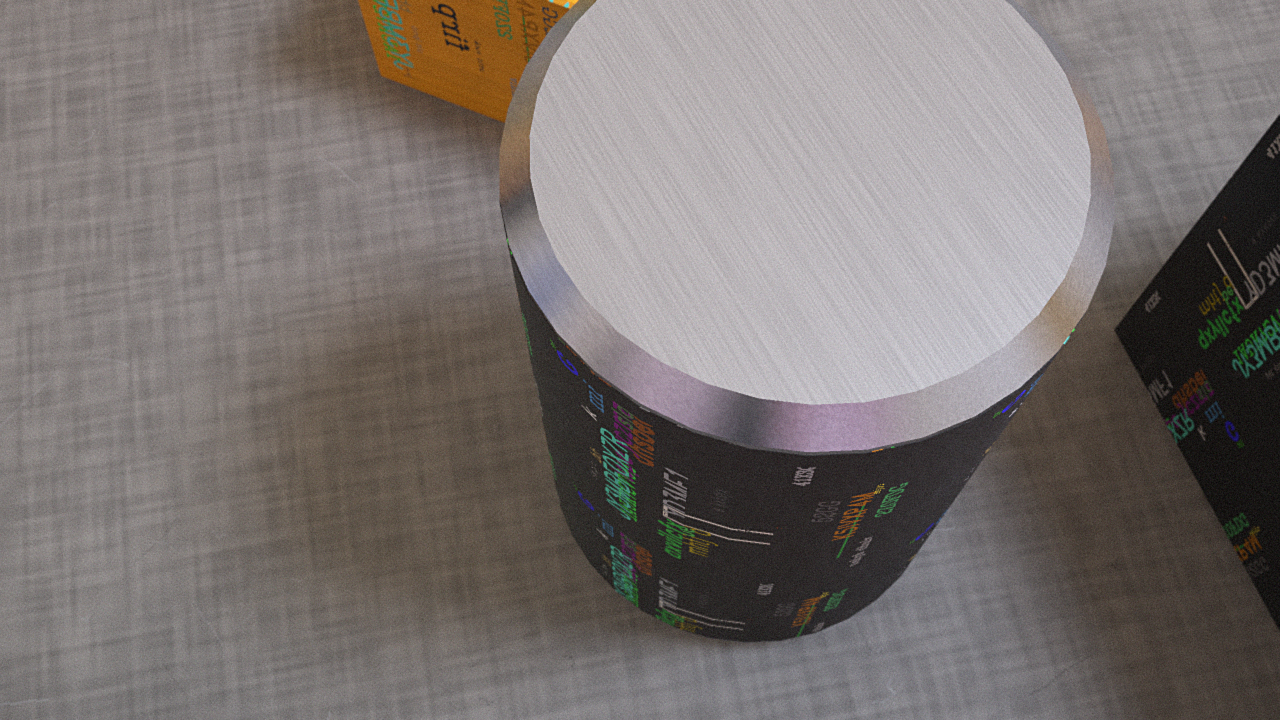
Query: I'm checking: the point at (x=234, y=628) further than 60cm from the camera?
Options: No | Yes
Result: No
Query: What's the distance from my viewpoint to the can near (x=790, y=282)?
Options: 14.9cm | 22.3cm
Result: 14.9cm
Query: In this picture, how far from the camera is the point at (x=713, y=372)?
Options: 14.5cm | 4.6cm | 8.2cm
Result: 14.5cm
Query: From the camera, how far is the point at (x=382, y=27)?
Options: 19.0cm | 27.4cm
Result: 27.4cm
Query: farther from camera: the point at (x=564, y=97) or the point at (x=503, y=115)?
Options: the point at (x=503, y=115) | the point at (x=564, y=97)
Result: the point at (x=503, y=115)
